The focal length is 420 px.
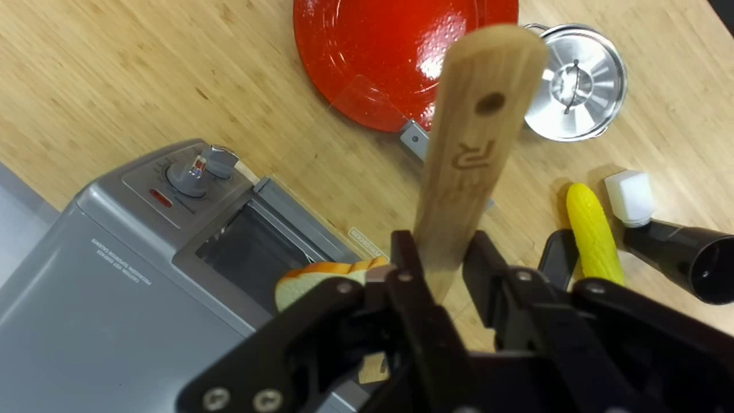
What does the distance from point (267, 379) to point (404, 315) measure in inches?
1.35

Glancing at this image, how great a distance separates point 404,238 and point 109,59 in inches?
20.01

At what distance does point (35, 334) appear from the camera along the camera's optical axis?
0.315 meters

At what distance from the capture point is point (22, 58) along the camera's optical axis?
0.500 metres

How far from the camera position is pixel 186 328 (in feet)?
1.035

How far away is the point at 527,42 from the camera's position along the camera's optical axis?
95 mm

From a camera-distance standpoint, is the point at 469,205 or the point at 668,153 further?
the point at 668,153

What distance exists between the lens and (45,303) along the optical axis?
0.309 m

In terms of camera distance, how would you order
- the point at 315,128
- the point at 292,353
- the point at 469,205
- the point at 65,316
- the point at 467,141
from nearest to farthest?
1. the point at 292,353
2. the point at 467,141
3. the point at 469,205
4. the point at 65,316
5. the point at 315,128

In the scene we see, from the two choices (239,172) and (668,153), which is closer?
(239,172)

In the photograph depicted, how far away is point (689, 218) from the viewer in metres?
0.566

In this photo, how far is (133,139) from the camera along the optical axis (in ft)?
1.728

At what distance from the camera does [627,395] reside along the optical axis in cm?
7.3

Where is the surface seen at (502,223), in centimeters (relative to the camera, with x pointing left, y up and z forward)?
(-18.1, -2.1, 56.2)

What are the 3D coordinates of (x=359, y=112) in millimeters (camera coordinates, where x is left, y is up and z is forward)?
(9, 117, 514)

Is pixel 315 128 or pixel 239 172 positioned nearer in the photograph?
pixel 239 172

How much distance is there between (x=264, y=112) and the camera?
0.523 metres

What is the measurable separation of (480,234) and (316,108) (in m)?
0.400

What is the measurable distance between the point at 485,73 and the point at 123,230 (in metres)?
0.283

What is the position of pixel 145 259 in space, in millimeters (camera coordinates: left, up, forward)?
(158, -37, 302)

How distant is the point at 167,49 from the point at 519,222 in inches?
19.38

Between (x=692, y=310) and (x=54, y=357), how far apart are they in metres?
0.775

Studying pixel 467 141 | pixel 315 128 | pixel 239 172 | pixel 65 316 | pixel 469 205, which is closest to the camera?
pixel 467 141
